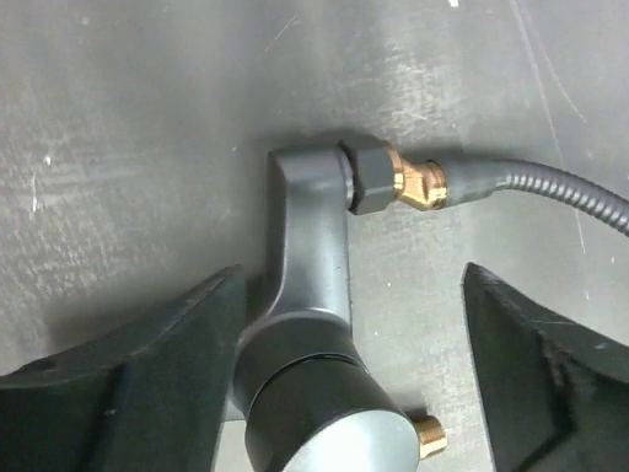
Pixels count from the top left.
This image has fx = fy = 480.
hose (x, y) ... column 564, row 194
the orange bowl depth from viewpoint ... No orange bowl in this image
